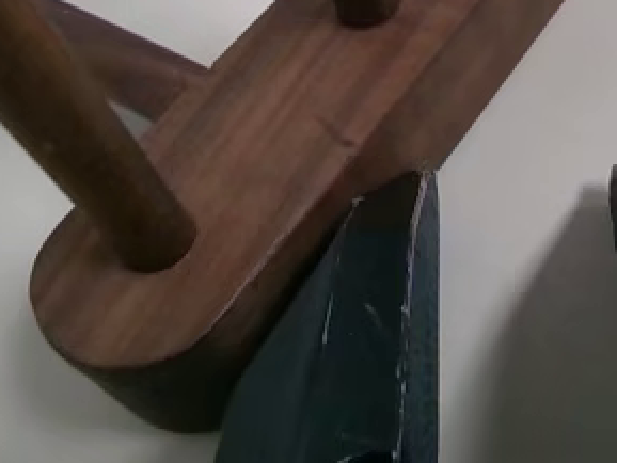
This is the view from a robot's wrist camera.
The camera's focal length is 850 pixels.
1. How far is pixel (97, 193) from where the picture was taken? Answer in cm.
Close to 7.9cm.
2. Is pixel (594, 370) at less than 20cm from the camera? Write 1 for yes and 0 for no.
1
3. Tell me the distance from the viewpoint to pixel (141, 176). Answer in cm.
Estimated at 8.1cm.
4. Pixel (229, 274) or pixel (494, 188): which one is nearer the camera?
Pixel (229, 274), I think.
